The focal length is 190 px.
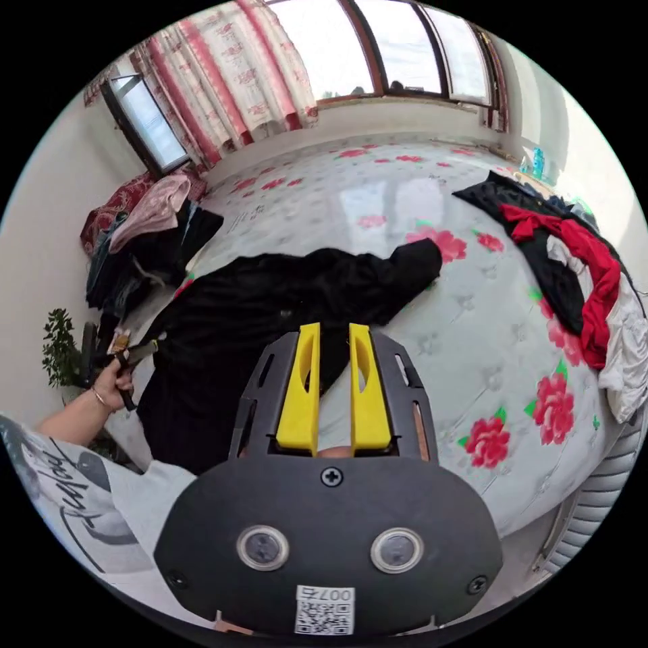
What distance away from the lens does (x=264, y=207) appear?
3.167 ft

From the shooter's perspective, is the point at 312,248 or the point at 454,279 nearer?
the point at 454,279

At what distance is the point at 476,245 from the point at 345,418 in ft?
2.194

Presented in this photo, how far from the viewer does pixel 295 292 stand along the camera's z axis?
0.505 metres

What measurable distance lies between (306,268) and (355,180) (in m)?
0.775

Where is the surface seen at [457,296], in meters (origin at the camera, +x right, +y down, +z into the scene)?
(0.349, -0.083, 0.405)

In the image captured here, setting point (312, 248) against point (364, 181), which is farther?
point (364, 181)

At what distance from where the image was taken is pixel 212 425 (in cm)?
39.6

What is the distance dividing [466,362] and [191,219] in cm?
127.2

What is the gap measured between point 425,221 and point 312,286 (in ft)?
1.653

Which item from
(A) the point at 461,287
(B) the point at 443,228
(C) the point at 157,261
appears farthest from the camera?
(C) the point at 157,261

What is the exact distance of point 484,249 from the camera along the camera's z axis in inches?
17.91

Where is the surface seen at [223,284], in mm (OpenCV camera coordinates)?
(-359, -164, 633)

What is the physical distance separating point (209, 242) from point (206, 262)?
235 millimetres

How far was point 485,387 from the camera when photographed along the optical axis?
0.969ft

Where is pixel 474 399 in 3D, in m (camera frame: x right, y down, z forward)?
(0.310, 0.141, 0.293)

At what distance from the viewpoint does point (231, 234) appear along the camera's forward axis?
35.54 inches

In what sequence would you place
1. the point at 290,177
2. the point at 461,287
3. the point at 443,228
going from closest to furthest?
1. the point at 461,287
2. the point at 443,228
3. the point at 290,177

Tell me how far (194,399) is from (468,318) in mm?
745

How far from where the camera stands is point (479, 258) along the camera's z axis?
1.455 ft

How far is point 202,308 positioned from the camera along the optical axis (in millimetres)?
602

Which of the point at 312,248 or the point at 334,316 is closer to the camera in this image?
the point at 334,316

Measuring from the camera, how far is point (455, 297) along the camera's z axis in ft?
1.332
